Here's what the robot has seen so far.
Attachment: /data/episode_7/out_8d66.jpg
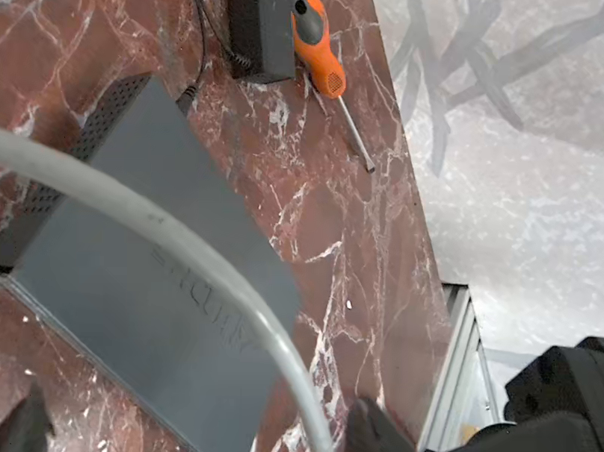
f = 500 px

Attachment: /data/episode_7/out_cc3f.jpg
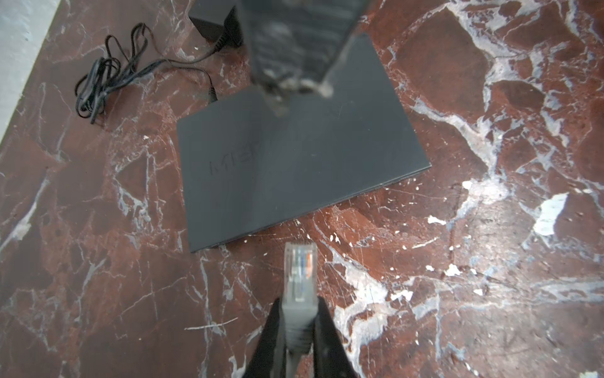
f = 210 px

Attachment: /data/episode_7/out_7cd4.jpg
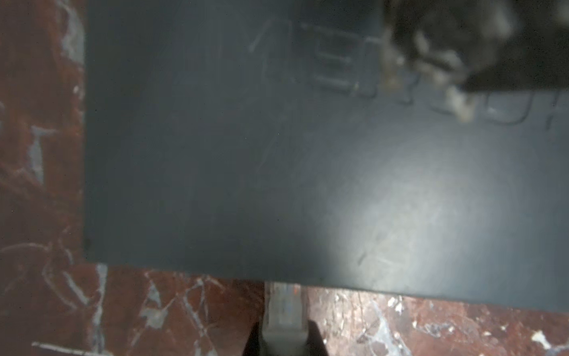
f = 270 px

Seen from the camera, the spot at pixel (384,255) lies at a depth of sixty-seven millimetres.
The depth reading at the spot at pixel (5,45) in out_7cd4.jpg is seventy-seven millimetres.
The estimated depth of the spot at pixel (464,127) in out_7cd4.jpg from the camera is sixty-four millimetres.
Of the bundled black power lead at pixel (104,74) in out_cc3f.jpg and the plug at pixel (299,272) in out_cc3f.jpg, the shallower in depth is the plug.
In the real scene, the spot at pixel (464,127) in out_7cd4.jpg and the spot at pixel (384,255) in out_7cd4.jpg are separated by thirty-four millimetres, point to point.
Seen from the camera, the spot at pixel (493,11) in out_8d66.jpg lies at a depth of five hundred thirty-two millimetres.
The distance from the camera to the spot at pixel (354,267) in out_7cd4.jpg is sixty-seven millimetres.
